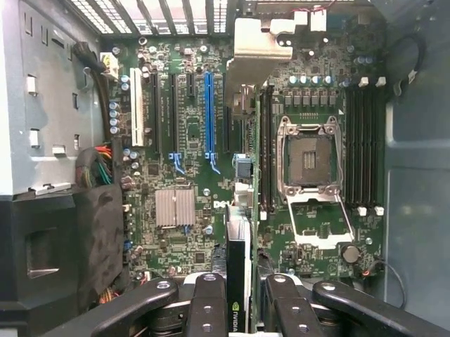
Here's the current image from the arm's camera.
Input: What distance is there between the square processor socket located at [308, 151] and the motherboard located at [191, 156]?
Output: 136 mm
Input: Where along the depth axis is the square processor socket located at [308, 151], counting from the camera?
Output: 322 mm
Input: Could you tell me the width of the square processor socket located at [308, 151]?
Output: 50 mm
